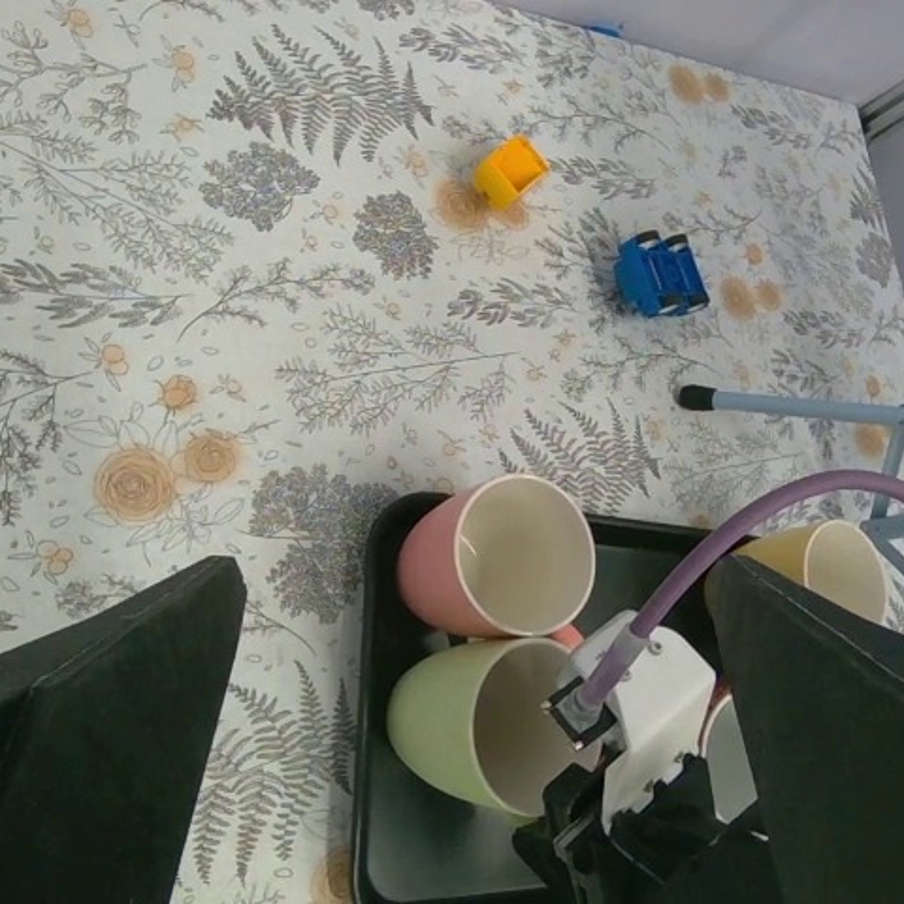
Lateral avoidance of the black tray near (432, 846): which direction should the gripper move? right
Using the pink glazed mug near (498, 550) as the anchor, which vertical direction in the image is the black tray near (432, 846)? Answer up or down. down
